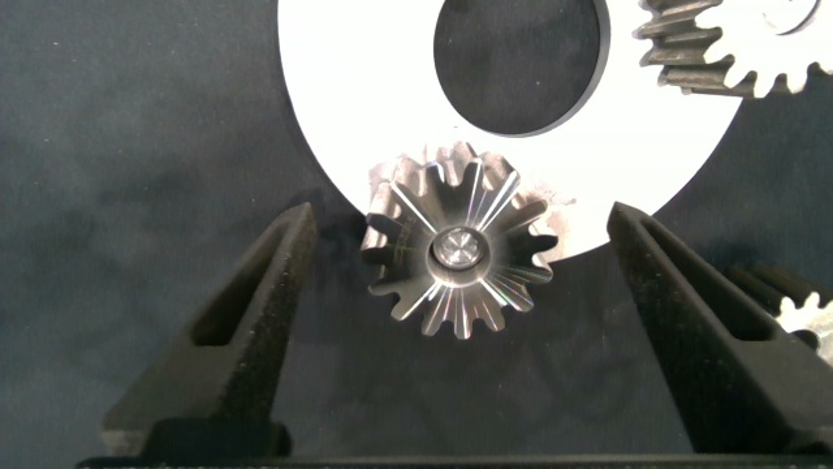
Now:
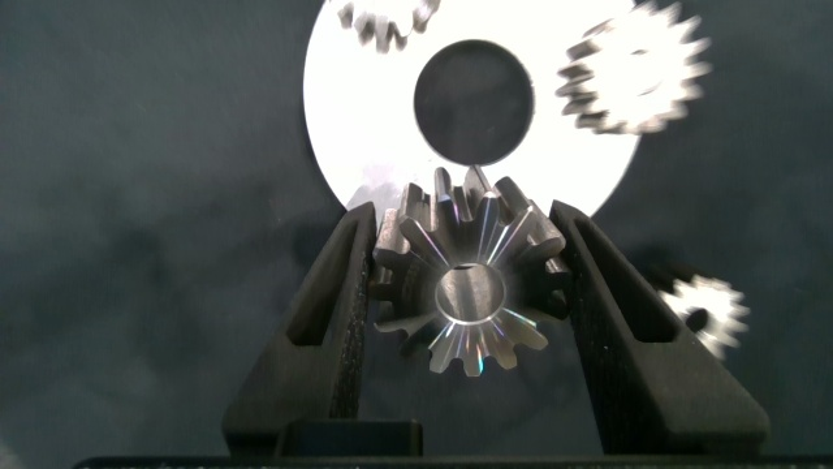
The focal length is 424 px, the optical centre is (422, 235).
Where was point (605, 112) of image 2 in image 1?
[726, 59]
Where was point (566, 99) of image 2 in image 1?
[649, 42]
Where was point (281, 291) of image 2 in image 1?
hidden
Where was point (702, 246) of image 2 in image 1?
[802, 245]
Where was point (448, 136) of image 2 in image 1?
[479, 91]
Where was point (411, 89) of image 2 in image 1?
[432, 21]
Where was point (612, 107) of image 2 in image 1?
[736, 51]
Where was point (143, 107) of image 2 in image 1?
[54, 40]
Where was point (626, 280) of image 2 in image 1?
on the gripper
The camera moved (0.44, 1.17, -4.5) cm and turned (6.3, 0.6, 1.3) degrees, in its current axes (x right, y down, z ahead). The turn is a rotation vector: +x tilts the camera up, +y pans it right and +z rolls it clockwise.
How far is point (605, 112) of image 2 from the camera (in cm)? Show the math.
Match in image 1: (726, 59)
Lens distortion: small
With the camera's turn undone = (726, 59) rotated by (-6.3, -0.6, -1.3) degrees = (704, 106)
Shift in x = 704 - 605 = 99 px
Pixels from centre = 704 - 422 = 282 px
Depth = (focal length * move right - pixels from centre * move ahead) / shift = (424 * 0.44 - 282 * (-4.5)) / 99 = (186.56 - (-1269)) / 99 = 1455.56 / 99 = 14.7 cm
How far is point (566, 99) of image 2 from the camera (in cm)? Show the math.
Match in image 1: (649, 42)
Lens distortion: small
With the camera's turn undone = (649, 42) rotated by (-6.3, -0.6, -1.3) degrees = (630, 92)
Shift in x = 630 - 566 = 64 px
Pixels from centre = 630 - 422 = 208 px
Depth = (focal length * move right - pixels from centre * move ahead) / shift = (424 * 0.44 - 208 * (-4.5)) / 64 = (186.56 - (-936)) / 64 = 1122.56 / 64 = 17.5 cm
